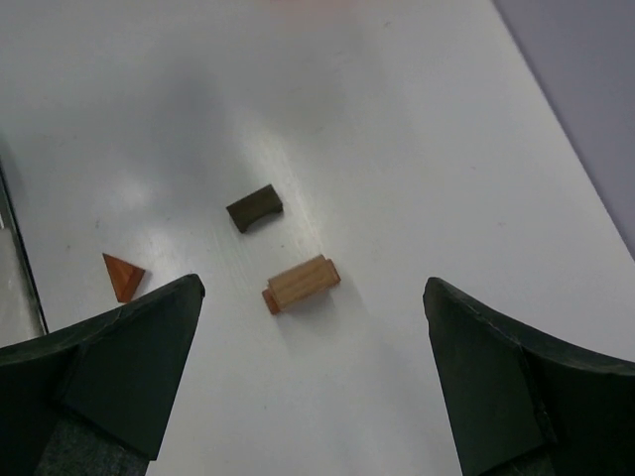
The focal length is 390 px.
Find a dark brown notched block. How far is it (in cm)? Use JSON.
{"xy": [263, 202], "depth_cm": 46.1}
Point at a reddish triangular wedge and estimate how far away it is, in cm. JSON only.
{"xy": [126, 277], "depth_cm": 42.0}
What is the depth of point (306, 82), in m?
0.505
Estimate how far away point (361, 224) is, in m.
0.477
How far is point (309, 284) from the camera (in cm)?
40.9
